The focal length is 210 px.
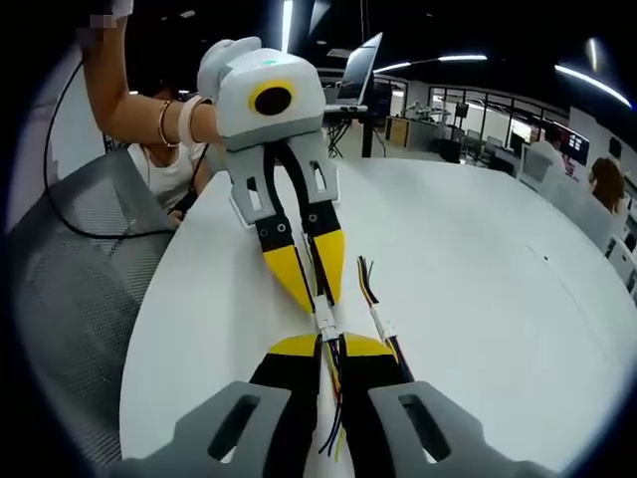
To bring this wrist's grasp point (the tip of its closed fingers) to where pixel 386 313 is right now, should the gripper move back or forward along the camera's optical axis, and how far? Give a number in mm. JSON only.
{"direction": "forward", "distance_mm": 39}

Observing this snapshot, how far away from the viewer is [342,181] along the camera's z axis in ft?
1.35

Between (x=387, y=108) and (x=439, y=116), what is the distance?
1391 millimetres

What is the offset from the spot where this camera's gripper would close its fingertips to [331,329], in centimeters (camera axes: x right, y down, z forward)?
(-0.7, 0.2, 0.2)

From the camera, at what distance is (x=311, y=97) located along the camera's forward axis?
110 millimetres

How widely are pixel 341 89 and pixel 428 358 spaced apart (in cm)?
83.6

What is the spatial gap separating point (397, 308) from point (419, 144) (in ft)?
15.50

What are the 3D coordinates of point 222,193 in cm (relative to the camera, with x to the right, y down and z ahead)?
(-20.4, -9.6, 37.5)

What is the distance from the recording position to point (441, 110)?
3.72m

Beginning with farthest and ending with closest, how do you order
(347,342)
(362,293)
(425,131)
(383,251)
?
(425,131) → (383,251) → (362,293) → (347,342)

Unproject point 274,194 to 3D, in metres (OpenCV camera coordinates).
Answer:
(-0.037, -0.034, 0.148)

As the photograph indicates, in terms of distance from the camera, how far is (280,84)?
0.09 meters

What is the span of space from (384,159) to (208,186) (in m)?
0.48

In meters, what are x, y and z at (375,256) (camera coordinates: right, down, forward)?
(0.056, 0.016, 0.229)

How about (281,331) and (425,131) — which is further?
(425,131)

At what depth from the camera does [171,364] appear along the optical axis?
115 millimetres

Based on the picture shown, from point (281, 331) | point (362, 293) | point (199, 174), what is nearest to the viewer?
point (281, 331)

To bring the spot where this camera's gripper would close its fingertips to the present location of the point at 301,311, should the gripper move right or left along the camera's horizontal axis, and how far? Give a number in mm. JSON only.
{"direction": "left", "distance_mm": 32}

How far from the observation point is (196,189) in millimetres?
667

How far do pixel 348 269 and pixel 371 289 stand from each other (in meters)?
0.03

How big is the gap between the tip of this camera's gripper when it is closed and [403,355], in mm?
57

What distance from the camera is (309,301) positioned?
5.26 inches

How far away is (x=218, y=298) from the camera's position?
6.96 inches

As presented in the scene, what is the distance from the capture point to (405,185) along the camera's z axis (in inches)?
15.95

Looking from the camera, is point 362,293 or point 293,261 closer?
point 293,261

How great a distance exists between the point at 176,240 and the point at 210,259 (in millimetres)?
89

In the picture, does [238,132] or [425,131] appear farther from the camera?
[425,131]
